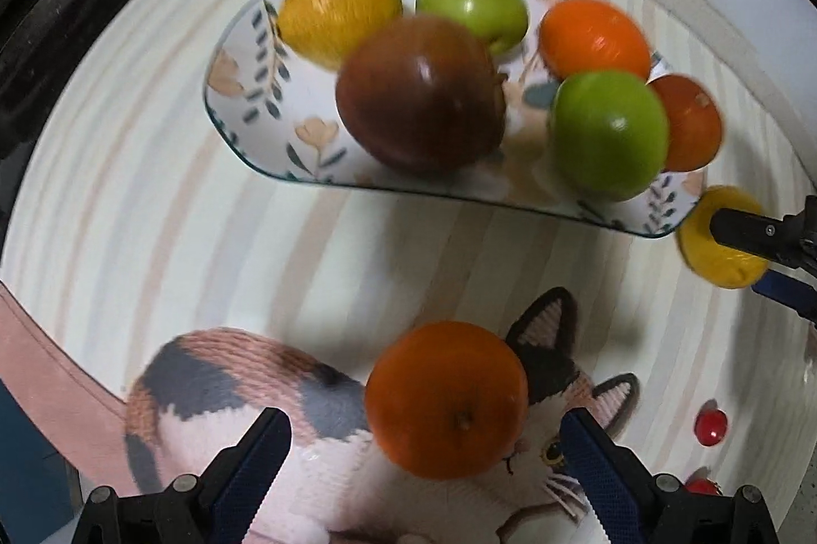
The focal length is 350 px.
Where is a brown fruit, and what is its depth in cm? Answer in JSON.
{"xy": [419, 93], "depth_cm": 9.1}
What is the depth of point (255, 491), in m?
0.078
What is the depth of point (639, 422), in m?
0.171
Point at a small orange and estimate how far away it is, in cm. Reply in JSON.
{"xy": [447, 392], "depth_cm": 11.0}
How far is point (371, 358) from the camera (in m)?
0.154
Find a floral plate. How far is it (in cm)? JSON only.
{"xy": [269, 100], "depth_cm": 13.5}
